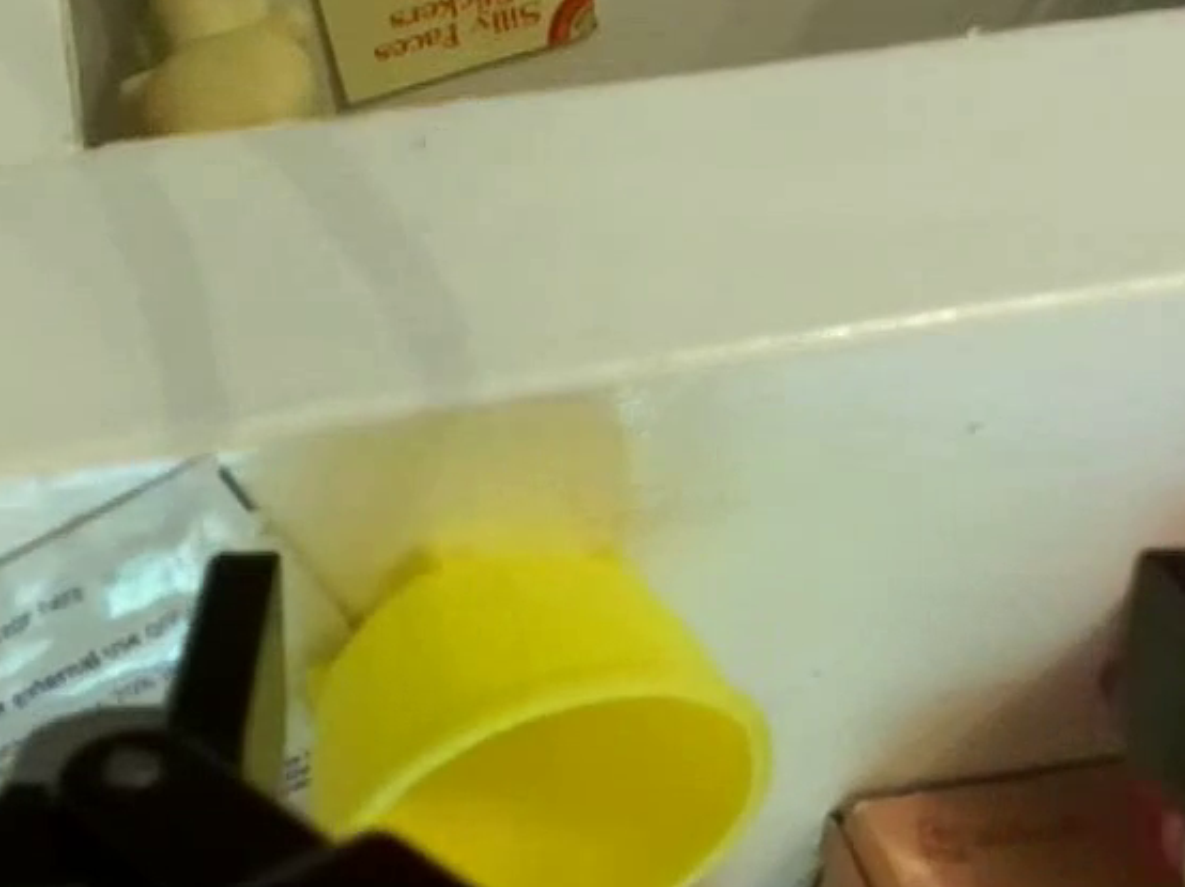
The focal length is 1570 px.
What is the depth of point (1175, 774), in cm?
14.9
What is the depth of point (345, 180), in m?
0.22
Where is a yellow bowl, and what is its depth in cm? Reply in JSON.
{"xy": [527, 667], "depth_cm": 19.2}
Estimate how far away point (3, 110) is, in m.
0.29
